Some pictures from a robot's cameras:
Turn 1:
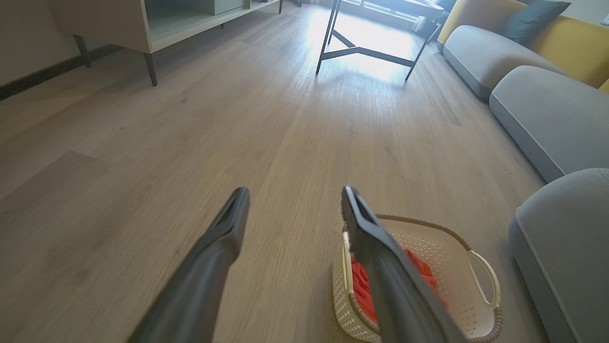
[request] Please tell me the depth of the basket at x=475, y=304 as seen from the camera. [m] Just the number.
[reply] 0.44
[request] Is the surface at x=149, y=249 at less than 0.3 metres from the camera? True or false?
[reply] False
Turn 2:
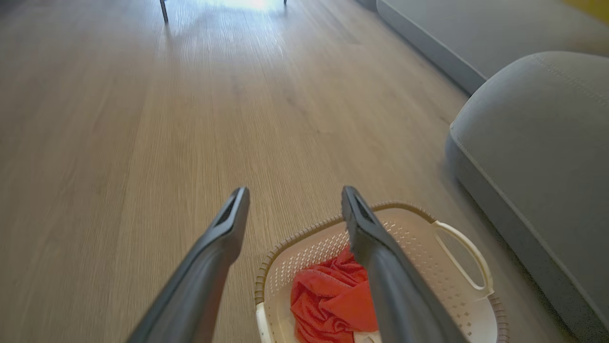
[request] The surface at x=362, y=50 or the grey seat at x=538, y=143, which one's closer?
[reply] grey seat at x=538, y=143
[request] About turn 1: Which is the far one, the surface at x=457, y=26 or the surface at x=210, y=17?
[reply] surface at x=457, y=26
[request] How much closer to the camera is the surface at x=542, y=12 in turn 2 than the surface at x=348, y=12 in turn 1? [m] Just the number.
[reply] 2.43
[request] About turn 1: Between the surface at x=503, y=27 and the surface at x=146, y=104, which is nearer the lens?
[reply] surface at x=146, y=104
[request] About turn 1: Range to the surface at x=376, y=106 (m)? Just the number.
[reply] 1.24
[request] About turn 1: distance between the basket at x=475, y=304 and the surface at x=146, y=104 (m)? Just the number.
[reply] 1.15
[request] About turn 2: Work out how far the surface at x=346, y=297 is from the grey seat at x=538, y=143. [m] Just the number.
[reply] 0.43
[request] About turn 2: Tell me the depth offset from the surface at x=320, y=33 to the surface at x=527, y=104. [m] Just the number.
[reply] -0.73
